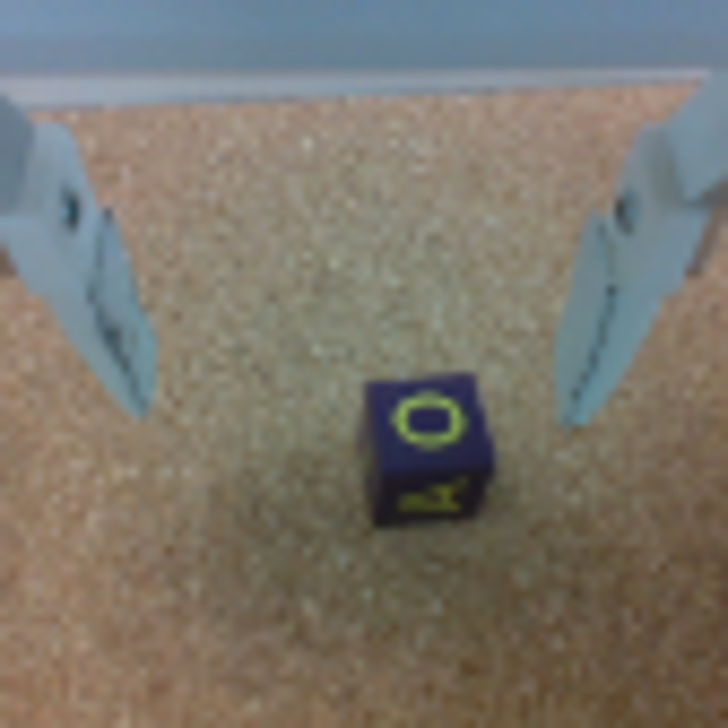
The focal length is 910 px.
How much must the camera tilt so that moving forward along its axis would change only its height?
39 degrees.

